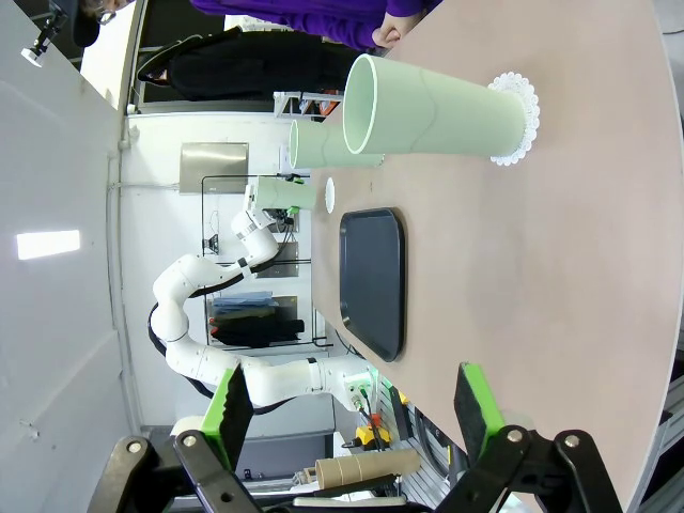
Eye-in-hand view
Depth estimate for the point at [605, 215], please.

24.7 cm

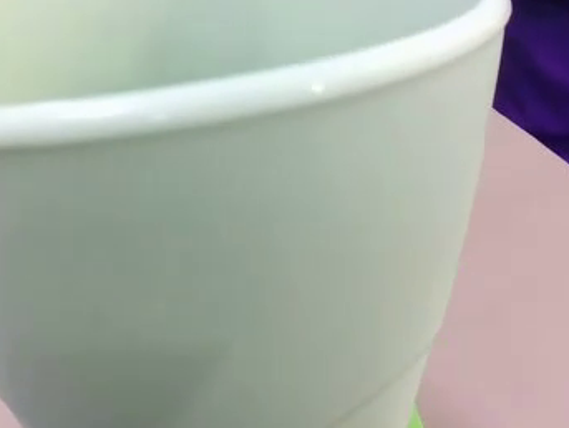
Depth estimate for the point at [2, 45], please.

9.5 cm

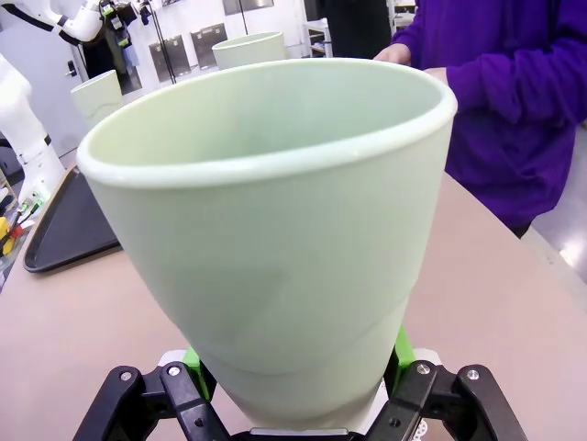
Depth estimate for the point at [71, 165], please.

57.5 cm

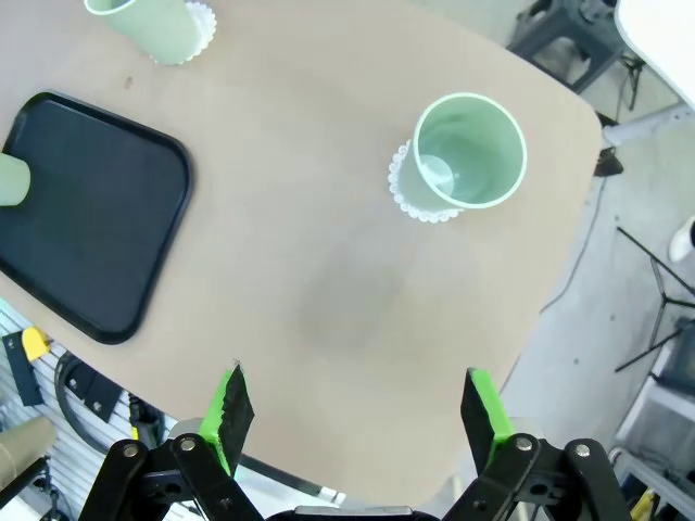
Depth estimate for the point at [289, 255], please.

42.6 cm

